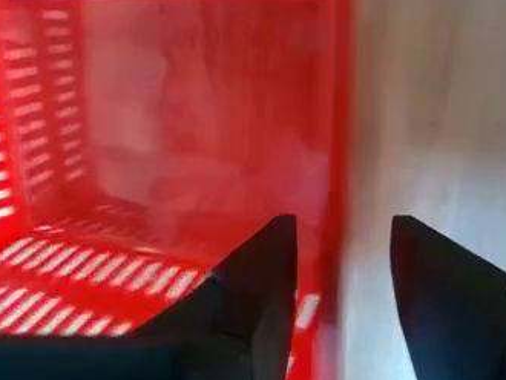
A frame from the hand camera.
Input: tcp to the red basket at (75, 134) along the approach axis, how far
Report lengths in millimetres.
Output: approximately 67 millimetres
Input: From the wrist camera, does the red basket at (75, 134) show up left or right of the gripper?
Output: left
